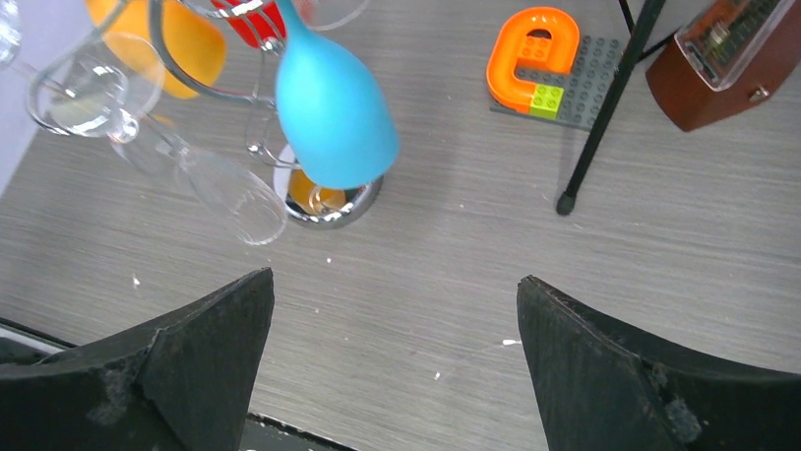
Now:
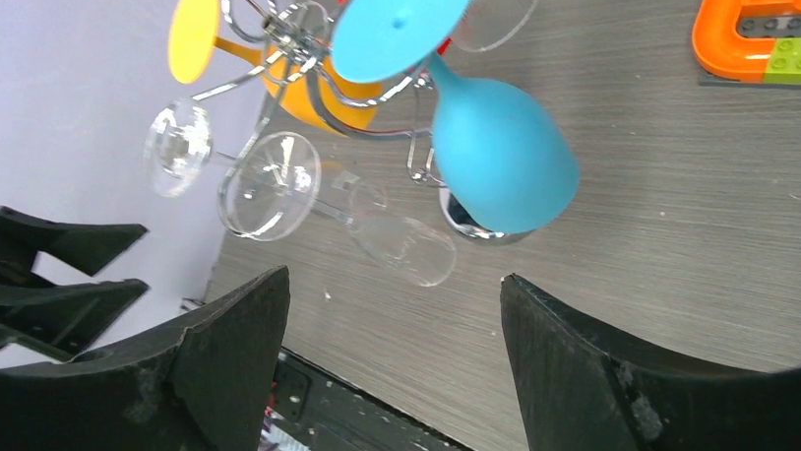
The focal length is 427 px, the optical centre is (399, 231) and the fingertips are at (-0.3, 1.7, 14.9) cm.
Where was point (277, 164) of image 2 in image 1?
[111, 67]
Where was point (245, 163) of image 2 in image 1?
[73, 57]
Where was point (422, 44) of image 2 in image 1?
out of view
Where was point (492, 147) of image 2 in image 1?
[331, 100]
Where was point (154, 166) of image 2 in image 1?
out of view
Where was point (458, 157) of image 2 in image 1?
[299, 108]
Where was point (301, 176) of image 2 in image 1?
[139, 81]
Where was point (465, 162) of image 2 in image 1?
[307, 110]
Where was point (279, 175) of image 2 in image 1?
[112, 78]
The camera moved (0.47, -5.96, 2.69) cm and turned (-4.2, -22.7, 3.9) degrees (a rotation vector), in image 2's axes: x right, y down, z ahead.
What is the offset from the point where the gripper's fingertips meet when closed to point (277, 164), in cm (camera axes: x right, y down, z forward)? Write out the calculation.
Same point in image 1: (111, 67)
Lens distortion: small
Without the rotation = (111, 67) rotated by (4.2, 22.7, -3.9) degrees = (300, 72)
Parallax in y = 72 − 164 = -92 px
Pixels from centre = 72 − 231 = -159 px
Depth = (focal length × move down − pixels from centre × move ahead) ÷ parallax = (427 × (-5.96) − (-159) × 2.69) ÷ (-92) = (-2544.92 − (-427.71)) ÷ (-92) = -2117.21 ÷ (-92) = 23.0 cm
Right of the camera = (x − centre x) × depth ÷ focal length = (277 − 399) × 23.0 ÷ 427 = -6.6 cm
Down from the camera = (y − centre y) × depth ÷ focal length = (164 − 231) × 23.0 ÷ 427 = -3.6 cm
Offset = (right, down, depth) − fingertips = (-6.6, -3.6, 23.0) − (-0.3, 1.7, 14.9) = (-6.3, -5.3, 8.1) cm
Between the fingers? no
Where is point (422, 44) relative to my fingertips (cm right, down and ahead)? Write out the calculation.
Same point in image 1: out of view, so can't triangulate
Depth ≈ 17.5 cm
Right of the camera = (x − centre x) × depth ÷ focal length = (422 − 399) × 17.5 ÷ 427 = 0.9 cm
Down from the camera = (y − centre y) × depth ÷ focal length = (44 − 231) × 17.5 ÷ 427 = -7.7 cm
Offset = (right, down, depth) − fingertips = (0.9, -7.7, 17.5) − (-0.3, 1.7, 14.9) = (1.2, -9.4, 2.6) cm
Between the fingers? no
